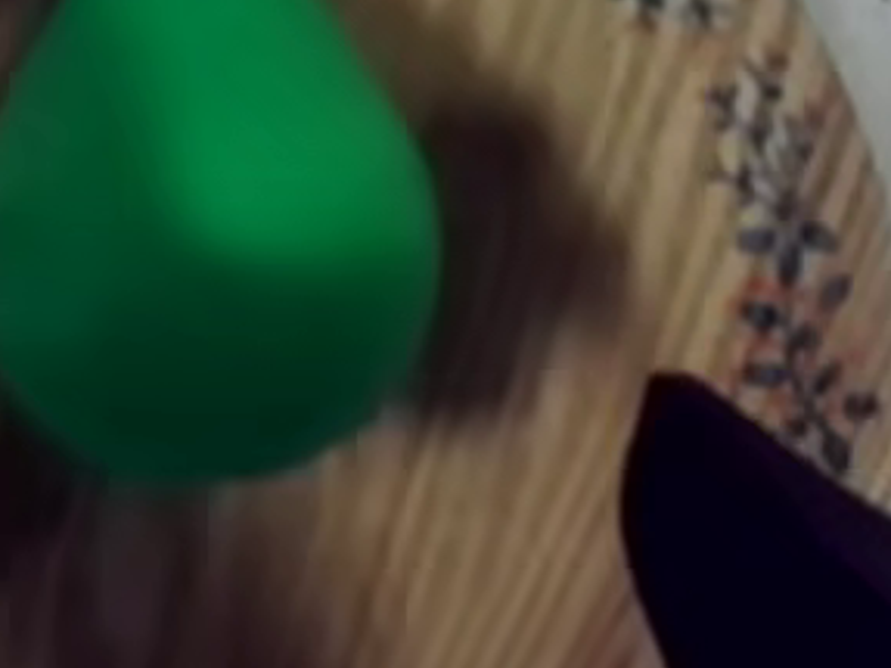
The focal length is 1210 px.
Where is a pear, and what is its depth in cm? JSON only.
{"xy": [203, 206], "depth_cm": 13.8}
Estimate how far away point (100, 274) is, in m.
0.138
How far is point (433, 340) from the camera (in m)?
0.200
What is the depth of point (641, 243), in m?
0.195
